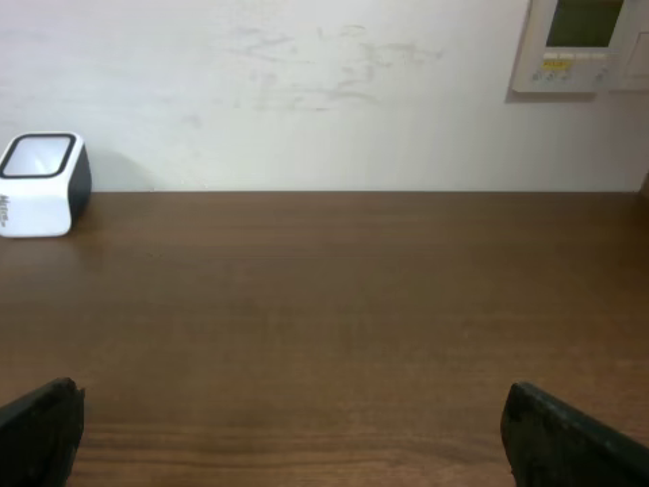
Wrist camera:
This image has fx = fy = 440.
Estimate depth: the surface at (x=180, y=318).
37.7 cm
Is distance camera to the surface at (x=472, y=352) smaller than 80 cm? True or false?
True
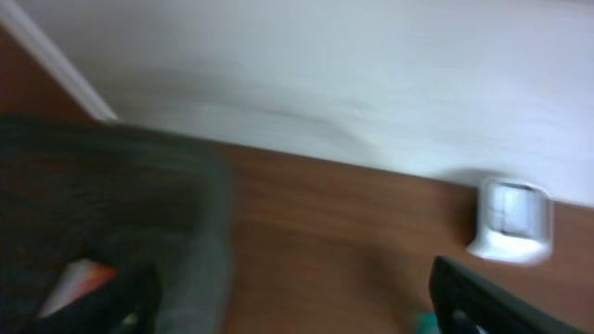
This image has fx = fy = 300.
Estimate depth: the surface at (x=243, y=150).
61.2 cm
Is distance camera to the surface at (x=483, y=104) smaller than 33 cm? True or false?
False
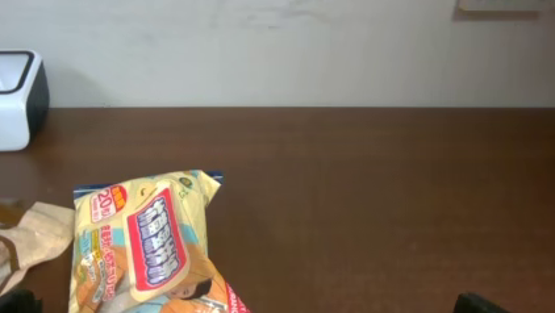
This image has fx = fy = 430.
Estimate depth: the surface at (x=513, y=300).
33.8 cm
Is distance camera to the surface at (x=418, y=190) smaller than 74 cm? True or false?
True
